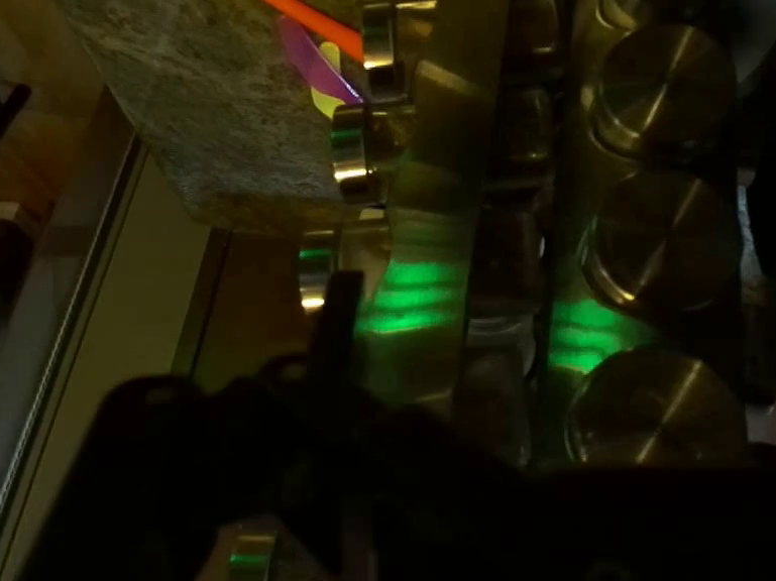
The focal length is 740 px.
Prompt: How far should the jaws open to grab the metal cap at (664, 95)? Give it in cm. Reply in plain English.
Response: 4.6 cm or so.

